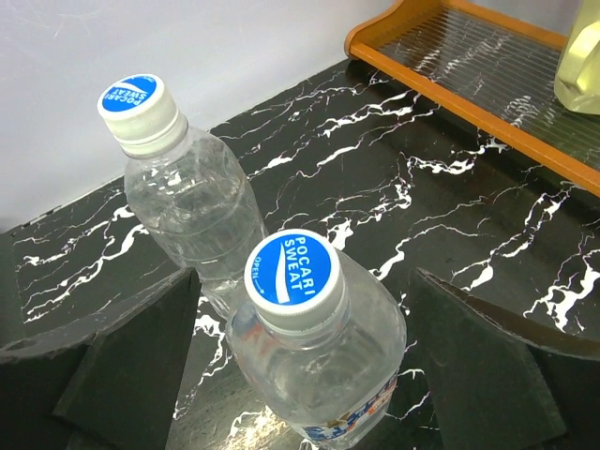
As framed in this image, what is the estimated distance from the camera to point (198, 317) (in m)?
0.323

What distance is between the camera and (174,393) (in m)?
0.123

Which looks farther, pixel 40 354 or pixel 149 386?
pixel 149 386

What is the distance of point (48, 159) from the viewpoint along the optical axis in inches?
17.75

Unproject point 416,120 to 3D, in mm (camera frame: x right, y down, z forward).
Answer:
(131, -126, 424)

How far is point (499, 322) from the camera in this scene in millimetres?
88

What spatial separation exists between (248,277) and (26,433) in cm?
6.0

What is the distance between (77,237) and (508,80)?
531 millimetres

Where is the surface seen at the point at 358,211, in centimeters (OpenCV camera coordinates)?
(5.4, -1.7, 36.2)

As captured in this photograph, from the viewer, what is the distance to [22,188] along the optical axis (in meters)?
0.456

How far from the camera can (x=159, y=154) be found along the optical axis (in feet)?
0.538

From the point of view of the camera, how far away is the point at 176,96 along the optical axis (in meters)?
0.486

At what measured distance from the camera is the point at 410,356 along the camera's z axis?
0.908ft

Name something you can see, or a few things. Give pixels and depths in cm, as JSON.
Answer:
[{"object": "slimmer bottle", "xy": [202, 211], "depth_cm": 18.7}, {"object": "wider bottle", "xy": [323, 367], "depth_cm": 12.3}]

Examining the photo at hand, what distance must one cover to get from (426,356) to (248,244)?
126 mm

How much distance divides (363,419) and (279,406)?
0.183ft

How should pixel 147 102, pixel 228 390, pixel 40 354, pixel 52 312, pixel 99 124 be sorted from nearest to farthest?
pixel 40 354
pixel 147 102
pixel 228 390
pixel 52 312
pixel 99 124

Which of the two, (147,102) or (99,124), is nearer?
(147,102)
